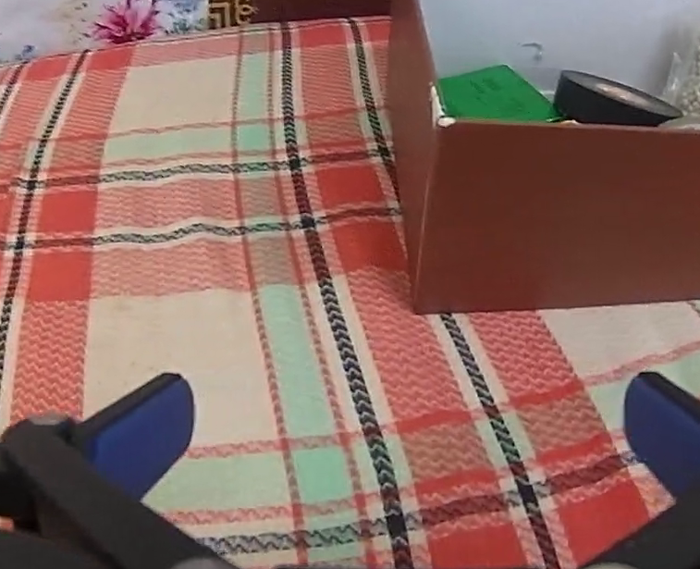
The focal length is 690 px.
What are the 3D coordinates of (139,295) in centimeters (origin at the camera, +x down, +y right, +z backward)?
(0.6, -9.6, -30.3)

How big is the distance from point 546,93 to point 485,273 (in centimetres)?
18.8

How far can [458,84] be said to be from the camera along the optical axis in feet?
1.248

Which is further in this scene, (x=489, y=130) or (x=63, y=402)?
(x=63, y=402)

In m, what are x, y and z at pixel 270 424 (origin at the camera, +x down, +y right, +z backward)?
(0.053, -0.031, -0.259)

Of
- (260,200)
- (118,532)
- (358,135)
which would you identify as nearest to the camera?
(118,532)

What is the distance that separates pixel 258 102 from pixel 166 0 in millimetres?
145

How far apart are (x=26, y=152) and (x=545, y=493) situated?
33.4 cm

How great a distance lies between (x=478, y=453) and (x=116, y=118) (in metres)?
0.292

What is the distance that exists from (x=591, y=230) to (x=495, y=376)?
70mm

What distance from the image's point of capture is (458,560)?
21.9cm

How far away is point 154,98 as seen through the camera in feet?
1.353

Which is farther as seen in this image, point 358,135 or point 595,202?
point 358,135

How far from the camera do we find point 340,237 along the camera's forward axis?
0.330m

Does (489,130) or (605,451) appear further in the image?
(605,451)

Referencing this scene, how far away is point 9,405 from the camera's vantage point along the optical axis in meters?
0.257

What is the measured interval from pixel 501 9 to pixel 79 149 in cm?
26.0

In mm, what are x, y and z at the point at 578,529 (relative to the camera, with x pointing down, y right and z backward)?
(89, 79, -225)

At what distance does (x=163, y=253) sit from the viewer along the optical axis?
1.064ft

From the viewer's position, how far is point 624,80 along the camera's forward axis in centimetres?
40.5

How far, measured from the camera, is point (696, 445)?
0.329ft

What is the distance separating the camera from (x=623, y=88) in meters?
0.378

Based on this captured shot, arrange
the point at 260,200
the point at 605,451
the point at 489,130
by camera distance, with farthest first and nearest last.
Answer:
the point at 260,200 > the point at 605,451 > the point at 489,130
